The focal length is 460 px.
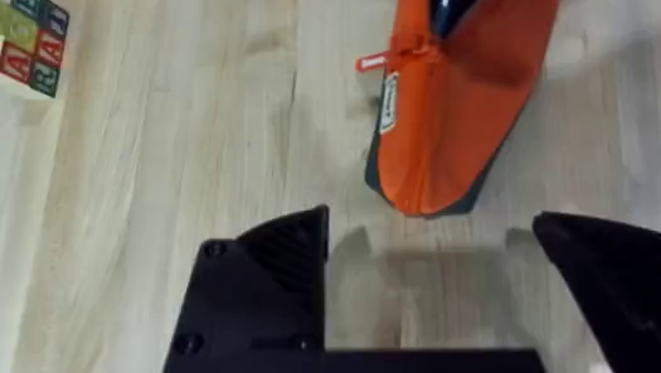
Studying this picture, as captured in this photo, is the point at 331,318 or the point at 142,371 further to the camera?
the point at 142,371

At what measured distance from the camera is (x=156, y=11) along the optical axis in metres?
0.424

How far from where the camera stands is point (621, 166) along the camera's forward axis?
0.958ft

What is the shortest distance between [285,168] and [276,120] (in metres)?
0.041

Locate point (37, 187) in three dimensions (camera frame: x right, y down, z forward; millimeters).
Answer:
(-266, 1, 415)

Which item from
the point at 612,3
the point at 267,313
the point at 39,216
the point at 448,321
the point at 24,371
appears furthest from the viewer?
the point at 39,216

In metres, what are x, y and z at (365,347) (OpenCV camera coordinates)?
(0.024, 0.108, 0.307)

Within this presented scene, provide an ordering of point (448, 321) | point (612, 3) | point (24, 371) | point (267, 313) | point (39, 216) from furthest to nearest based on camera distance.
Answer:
point (39, 216) → point (24, 371) → point (612, 3) → point (448, 321) → point (267, 313)

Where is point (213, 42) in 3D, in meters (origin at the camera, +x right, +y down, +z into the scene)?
(-0.102, -0.125, 0.399)

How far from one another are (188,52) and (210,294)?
317 millimetres

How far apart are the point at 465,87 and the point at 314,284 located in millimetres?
158

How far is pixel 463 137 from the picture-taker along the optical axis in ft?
0.883

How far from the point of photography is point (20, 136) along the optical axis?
435 mm

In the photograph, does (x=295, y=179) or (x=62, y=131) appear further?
(x=62, y=131)

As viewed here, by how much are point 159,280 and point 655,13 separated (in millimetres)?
403

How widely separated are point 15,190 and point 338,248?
0.312m

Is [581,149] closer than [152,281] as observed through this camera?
Yes

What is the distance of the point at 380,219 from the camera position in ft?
1.063

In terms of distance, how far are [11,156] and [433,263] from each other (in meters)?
0.398

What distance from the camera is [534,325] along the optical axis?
283mm

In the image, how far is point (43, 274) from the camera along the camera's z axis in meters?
0.390

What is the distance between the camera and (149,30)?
42.2cm

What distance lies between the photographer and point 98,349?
1.176ft
